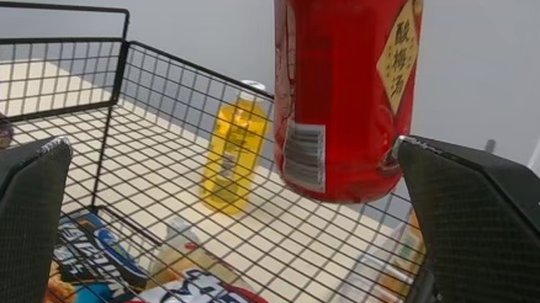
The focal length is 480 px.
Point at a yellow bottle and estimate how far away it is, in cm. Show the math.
Position in the image: (242, 120)
Endpoints: (209, 145), (258, 157)
Span in pixels = sqrt((258 - 209)^2 + (157 - 145)^2) = 50 px
True span: about 5.8 cm
Depth = focal length * true span / span in pixels = 480 * 5.8 / 50 = 55.7 cm
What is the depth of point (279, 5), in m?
0.20
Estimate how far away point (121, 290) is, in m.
0.30
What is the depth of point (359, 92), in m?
0.19
